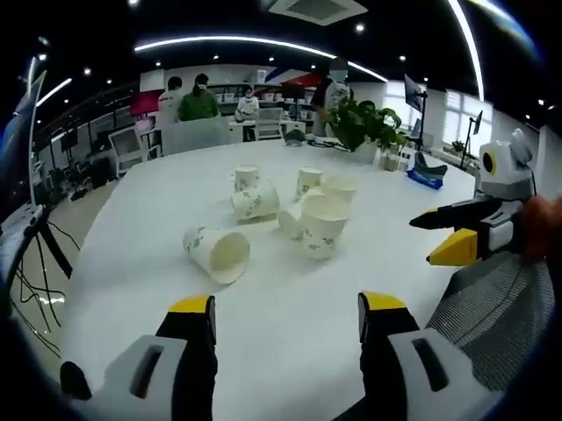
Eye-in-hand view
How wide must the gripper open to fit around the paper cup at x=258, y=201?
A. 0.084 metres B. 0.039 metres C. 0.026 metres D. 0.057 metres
D.
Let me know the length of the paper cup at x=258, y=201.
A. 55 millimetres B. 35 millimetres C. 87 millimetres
C.
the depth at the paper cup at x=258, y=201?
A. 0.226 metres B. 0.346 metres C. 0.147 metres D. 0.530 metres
B.
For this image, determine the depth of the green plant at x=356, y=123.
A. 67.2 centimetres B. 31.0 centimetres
A.
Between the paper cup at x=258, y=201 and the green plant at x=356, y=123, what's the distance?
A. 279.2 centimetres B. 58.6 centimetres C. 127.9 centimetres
B.
